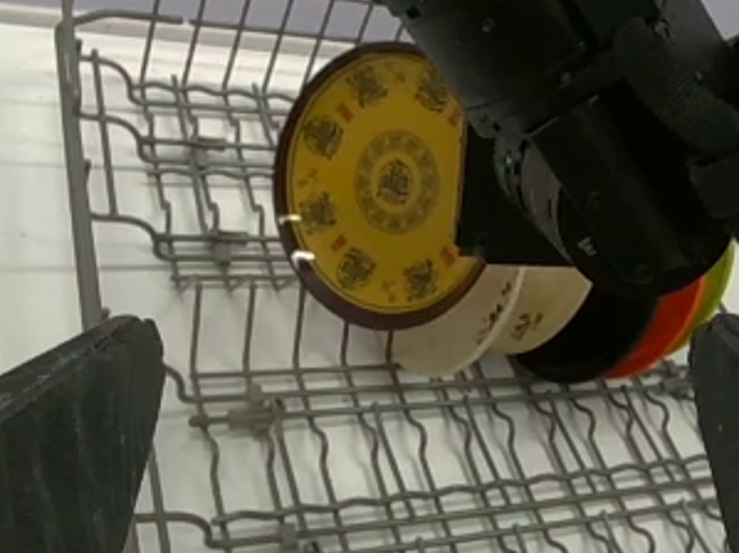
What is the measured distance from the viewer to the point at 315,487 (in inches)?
19.96

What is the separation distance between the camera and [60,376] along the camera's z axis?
12.1cm

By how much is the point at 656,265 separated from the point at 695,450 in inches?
14.66

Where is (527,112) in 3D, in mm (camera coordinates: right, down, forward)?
(43, -45, 259)

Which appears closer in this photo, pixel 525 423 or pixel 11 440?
pixel 11 440

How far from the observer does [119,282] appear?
56.1 cm

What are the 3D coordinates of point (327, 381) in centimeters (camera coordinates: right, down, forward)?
(-2.2, 5.9, 55.6)

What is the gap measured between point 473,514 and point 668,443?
157 mm

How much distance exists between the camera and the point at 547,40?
248 mm

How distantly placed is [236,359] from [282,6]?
321 millimetres

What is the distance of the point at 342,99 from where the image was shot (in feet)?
1.703

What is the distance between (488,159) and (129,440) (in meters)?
0.238

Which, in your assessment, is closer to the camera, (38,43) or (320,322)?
(320,322)

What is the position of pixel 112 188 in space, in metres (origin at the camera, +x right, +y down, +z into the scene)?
(-0.149, -0.052, 0.580)

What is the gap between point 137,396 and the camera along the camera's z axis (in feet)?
0.474

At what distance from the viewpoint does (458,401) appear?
0.571 m

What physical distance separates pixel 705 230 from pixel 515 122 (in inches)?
2.40

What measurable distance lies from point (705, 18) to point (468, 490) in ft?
1.081

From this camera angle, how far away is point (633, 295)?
283 millimetres

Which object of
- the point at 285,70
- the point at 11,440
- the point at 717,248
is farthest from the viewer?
the point at 285,70

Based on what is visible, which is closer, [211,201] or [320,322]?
[320,322]

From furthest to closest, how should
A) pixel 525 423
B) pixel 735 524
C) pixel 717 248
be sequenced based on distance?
pixel 525 423
pixel 717 248
pixel 735 524

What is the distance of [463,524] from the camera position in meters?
0.518
